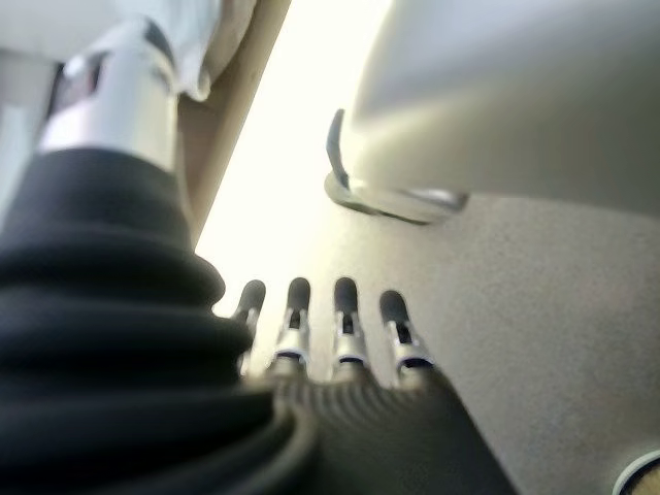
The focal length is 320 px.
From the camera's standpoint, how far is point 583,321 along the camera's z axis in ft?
1.717

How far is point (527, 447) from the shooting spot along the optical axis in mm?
529

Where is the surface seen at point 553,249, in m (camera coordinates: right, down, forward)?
(0.382, 0.035, 0.522)

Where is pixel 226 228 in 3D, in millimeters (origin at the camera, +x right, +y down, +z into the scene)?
(-140, 3, 544)

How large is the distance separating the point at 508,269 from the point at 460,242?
0.085 meters

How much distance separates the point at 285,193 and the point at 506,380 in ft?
1.526

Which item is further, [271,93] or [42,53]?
[271,93]

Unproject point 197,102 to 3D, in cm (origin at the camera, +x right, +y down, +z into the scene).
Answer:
(-12.5, -13.8, 36.6)

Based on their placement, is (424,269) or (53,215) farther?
(424,269)

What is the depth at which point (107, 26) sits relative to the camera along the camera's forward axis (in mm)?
250

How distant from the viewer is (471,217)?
0.525 metres

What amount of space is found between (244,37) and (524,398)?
66.0 cm

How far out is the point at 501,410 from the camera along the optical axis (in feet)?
1.735

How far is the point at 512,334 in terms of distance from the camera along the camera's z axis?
52.8 cm

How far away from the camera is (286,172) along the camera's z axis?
53.4cm

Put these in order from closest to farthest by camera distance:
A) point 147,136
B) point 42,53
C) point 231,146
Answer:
point 147,136 → point 42,53 → point 231,146

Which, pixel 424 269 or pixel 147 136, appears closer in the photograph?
pixel 147 136

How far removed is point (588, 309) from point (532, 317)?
0.084m

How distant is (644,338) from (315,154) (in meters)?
0.593

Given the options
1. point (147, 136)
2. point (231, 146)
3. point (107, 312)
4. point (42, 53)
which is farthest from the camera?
point (231, 146)

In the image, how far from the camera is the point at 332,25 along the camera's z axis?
20.50 inches

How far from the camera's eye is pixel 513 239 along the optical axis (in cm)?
52.5

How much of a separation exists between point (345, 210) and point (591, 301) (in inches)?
15.97
